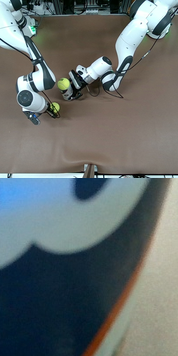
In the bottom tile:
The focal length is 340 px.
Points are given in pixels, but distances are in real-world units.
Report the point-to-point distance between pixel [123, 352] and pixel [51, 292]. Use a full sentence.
The vector from pixel [123, 352] to pixel [51, 292] has a length of 16.4 cm.
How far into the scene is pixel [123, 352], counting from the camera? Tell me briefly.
Pixel [123, 352] is at a depth of 21.5 cm.
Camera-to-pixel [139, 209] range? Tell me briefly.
Pixel [139, 209] appears at a camera distance of 6.6 cm.
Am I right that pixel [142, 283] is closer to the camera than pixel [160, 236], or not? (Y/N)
Y
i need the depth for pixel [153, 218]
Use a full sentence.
In this image, the depth of pixel [153, 218] is roughly 7.5 cm.
